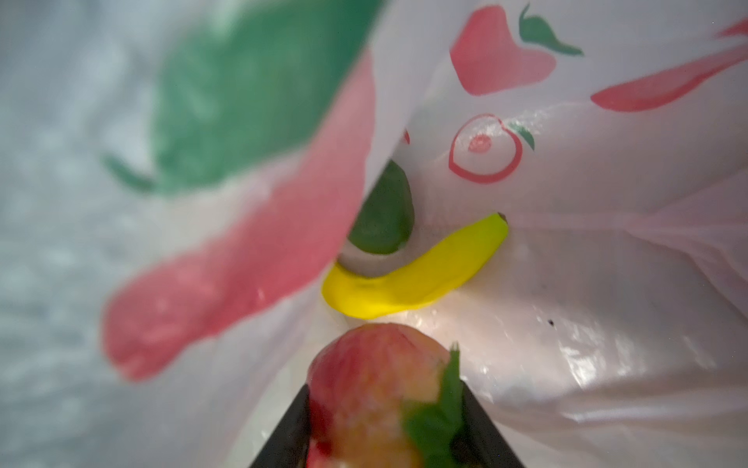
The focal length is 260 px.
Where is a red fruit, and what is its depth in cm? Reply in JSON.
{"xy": [380, 367], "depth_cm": 7.3}
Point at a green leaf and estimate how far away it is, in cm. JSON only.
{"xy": [515, 125], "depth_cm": 19.5}
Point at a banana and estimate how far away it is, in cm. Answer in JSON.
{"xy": [364, 298], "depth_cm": 22.4}
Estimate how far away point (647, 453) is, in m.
0.144
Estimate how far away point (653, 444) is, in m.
0.143
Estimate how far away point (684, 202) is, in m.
0.150
